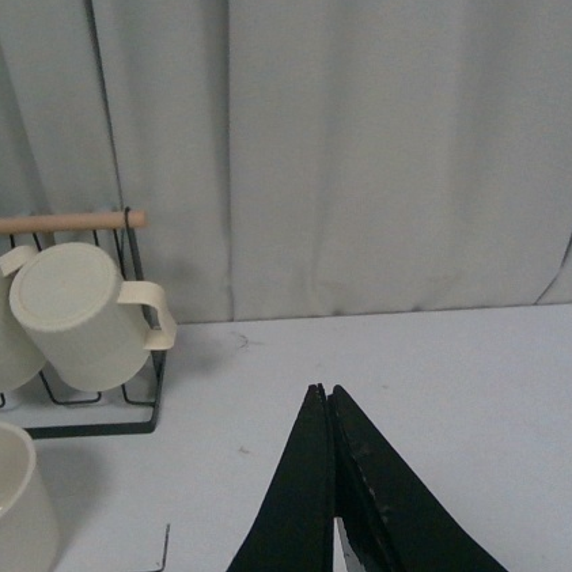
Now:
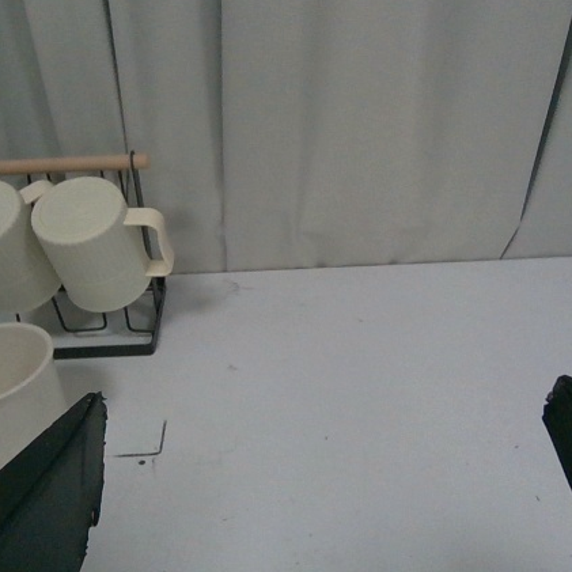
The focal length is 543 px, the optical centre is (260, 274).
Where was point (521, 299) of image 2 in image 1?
[563, 357]
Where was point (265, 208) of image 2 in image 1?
[278, 257]
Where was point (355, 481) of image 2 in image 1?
out of view
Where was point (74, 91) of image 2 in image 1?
[59, 136]
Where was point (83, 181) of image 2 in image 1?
[71, 249]
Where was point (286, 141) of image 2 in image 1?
[302, 187]
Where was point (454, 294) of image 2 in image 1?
[488, 350]
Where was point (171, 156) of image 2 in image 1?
[172, 204]
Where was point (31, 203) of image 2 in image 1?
[11, 275]
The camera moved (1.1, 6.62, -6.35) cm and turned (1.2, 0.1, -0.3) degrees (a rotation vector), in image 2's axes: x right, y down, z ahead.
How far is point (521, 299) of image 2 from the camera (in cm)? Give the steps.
Same point in image 1: (563, 357)
Lens distortion: small
Corrected for the turn = (563, 357) rotated by (-1.2, -0.1, 0.3) degrees = (562, 370)
Disparity in y = 370 − 299 = 71 px
Pixels from centre = 370 − 274 = 96 px
Depth = (focal length × move down − pixels from centre × move ahead) ÷ disparity = (543 × 6.62 − 96 × (-6.35)) ÷ 71 = (3594.66 − (-609.6)) ÷ 71 = 4204.26 ÷ 71 = 59.2 cm
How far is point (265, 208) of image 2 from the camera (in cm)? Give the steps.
Same point in image 1: (278, 257)
Lens distortion: small
Corrected for the turn = (278, 257) rotated by (-1.2, -0.1, 0.3) degrees = (277, 268)
Disparity in y = 268 − 208 = 60 px
Pixels from centre = 268 − 274 = -6 px
Depth = (focal length × move down − pixels from centre × move ahead) ÷ disparity = (543 × 6.62 − (-6) × (-6.35)) ÷ 60 = (3594.66 − 38.1) ÷ 60 = 3556.56 ÷ 60 = 59.3 cm
